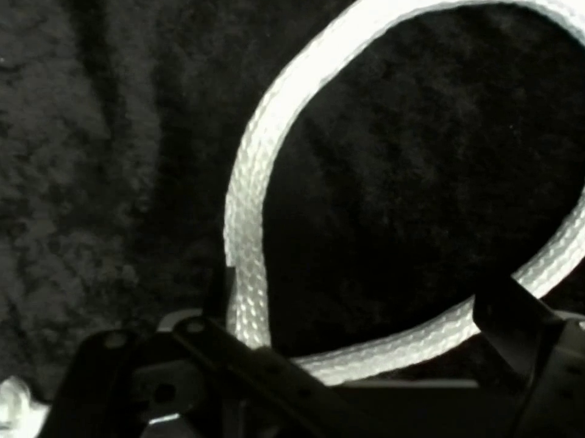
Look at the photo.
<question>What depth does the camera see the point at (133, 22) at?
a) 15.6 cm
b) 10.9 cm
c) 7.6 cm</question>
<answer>a</answer>
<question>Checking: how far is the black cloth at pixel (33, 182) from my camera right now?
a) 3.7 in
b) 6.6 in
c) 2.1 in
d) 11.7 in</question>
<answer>b</answer>
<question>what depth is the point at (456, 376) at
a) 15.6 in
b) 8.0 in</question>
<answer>b</answer>
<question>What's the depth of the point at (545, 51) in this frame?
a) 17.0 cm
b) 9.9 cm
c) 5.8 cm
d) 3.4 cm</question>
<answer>a</answer>
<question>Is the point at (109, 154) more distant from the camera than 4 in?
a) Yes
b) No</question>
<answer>a</answer>
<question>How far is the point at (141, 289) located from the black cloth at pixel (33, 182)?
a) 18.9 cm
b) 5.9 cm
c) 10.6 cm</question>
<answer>b</answer>
